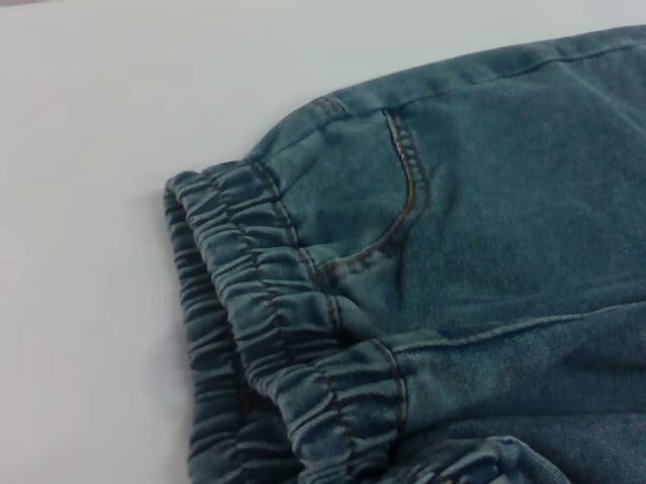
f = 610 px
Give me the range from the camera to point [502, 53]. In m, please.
Somewhere near 0.372 m.
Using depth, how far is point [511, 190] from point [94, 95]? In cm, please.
22.2 cm or so.
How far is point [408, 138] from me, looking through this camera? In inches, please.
It's 12.9 in away.
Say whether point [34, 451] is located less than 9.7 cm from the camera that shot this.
no
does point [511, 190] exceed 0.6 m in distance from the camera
no
